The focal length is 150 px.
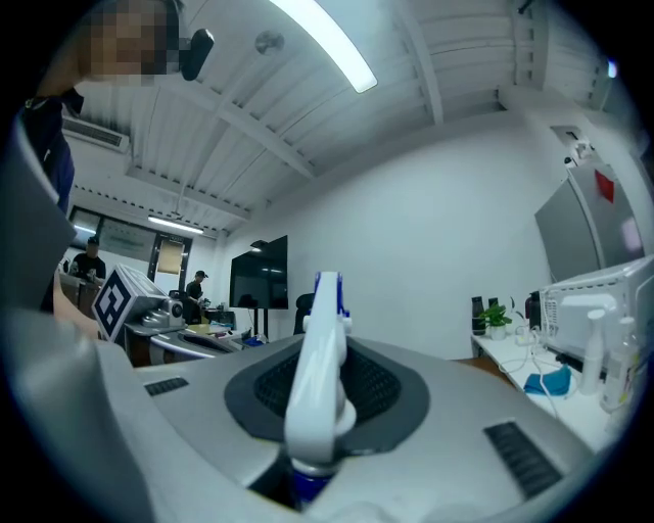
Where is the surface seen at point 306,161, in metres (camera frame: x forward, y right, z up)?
(1.818, -0.286, 1.252)

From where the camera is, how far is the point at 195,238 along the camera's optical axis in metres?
3.236

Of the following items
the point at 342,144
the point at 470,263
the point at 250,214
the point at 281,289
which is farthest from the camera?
the point at 250,214

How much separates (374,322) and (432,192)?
1.167m

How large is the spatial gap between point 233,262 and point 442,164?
2.664 m

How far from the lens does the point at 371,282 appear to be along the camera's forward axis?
1.248 meters

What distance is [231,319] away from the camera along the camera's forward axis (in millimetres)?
2515

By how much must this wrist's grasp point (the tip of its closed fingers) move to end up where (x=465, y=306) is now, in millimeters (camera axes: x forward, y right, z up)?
(703, 933, -280)

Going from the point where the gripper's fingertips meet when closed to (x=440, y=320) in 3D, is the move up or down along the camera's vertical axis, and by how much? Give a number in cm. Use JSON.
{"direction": "down", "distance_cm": 38.2}

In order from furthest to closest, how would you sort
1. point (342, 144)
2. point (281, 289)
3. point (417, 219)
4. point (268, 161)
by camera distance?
point (268, 161), point (342, 144), point (281, 289), point (417, 219)

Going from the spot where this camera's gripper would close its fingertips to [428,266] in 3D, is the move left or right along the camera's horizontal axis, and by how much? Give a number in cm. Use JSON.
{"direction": "right", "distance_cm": 74.5}

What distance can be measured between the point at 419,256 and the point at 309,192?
5.105ft

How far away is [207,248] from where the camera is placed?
3.437 m

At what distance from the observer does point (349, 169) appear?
1628 millimetres

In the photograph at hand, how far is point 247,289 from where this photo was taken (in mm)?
1649

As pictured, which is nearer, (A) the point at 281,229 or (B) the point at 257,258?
(B) the point at 257,258

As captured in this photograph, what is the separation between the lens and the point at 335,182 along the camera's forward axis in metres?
1.711

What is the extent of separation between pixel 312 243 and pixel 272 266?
0.514 m

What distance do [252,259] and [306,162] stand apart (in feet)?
4.585

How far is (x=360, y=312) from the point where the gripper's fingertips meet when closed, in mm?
1246

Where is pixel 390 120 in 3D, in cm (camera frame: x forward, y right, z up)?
(126.8, 67.9, 148.7)

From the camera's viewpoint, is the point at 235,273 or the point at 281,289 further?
the point at 235,273

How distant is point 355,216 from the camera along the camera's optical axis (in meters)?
1.468

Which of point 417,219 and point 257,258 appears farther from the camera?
point 257,258

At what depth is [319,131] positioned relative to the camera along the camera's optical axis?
56.82 inches

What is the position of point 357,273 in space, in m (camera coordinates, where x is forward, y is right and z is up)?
(1.340, 0.257, -0.138)

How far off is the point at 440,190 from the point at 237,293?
242.1cm
